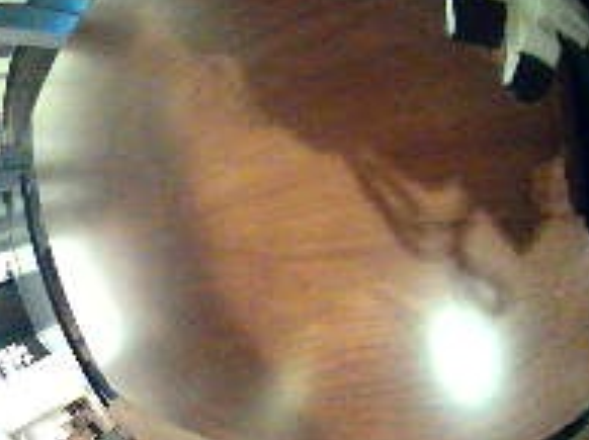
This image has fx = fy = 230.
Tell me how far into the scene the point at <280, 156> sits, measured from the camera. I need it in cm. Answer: 11.5 cm.
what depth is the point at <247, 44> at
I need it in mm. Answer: 110 mm or so.
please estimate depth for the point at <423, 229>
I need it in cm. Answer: It's roughly 9.9 cm from the lens.
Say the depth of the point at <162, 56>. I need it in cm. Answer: I'd estimate 12.8 cm.
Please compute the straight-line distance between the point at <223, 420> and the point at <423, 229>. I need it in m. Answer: Roughly 0.245 m in a straight line.
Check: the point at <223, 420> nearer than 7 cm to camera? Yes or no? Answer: no
